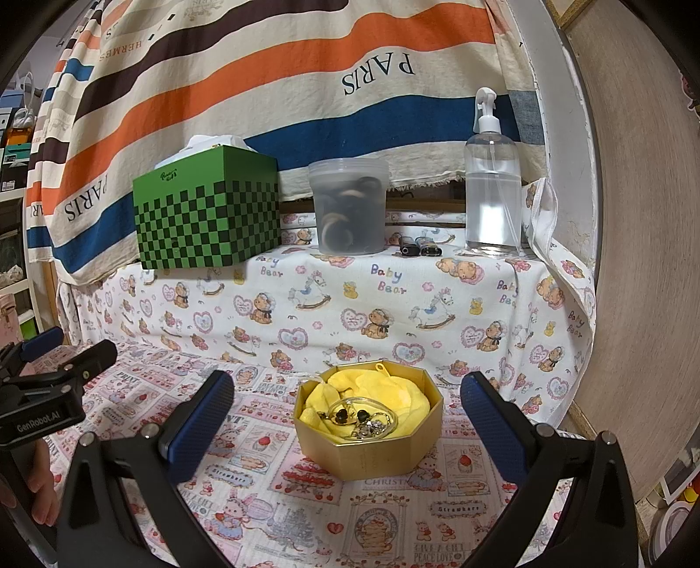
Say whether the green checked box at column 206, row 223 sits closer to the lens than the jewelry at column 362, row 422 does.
no
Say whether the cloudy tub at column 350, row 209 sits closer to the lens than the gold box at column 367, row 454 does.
no
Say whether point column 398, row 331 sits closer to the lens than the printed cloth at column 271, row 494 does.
no
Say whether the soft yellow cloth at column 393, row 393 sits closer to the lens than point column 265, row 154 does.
yes
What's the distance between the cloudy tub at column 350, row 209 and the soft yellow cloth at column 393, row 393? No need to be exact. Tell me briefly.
It comes to 7 inches.
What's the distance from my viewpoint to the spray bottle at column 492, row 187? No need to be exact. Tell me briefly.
Its depth is about 10 inches.
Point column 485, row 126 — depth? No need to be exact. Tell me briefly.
It's roughly 9 inches from the lens.
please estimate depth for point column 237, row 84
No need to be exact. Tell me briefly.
Approximately 11 inches.
